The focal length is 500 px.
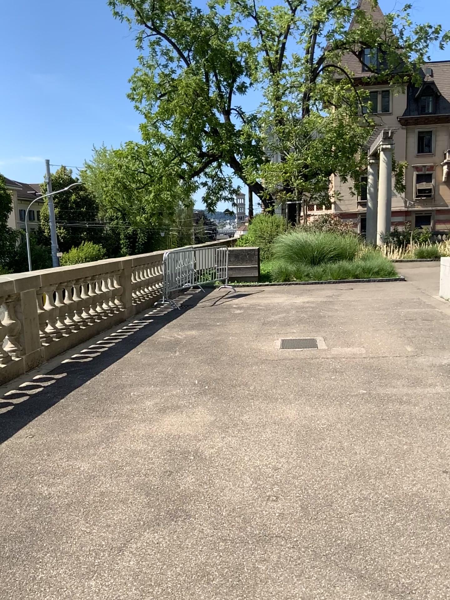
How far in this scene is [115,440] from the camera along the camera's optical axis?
3.56 m

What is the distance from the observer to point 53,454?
3.38 m

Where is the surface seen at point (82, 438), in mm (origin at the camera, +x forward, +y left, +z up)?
(3615, 1029, -1050)

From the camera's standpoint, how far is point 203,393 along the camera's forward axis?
4422 mm

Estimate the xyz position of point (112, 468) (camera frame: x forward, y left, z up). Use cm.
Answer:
(315, 71, -111)

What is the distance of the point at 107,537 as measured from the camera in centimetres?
245

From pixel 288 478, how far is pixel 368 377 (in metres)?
1.81

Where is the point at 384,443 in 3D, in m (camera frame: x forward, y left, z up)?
(3.26, -1.05, -0.98)

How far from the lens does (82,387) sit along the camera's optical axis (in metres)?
4.82

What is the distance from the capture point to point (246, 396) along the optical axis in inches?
168

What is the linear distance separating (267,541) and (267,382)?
2257 mm

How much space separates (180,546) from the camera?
7.68 feet

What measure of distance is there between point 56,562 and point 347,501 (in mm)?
1462

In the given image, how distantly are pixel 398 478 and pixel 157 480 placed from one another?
140cm

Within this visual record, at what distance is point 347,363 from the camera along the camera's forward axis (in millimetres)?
4836

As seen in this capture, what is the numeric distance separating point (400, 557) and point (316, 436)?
1.26 m

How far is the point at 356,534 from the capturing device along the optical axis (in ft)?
7.70
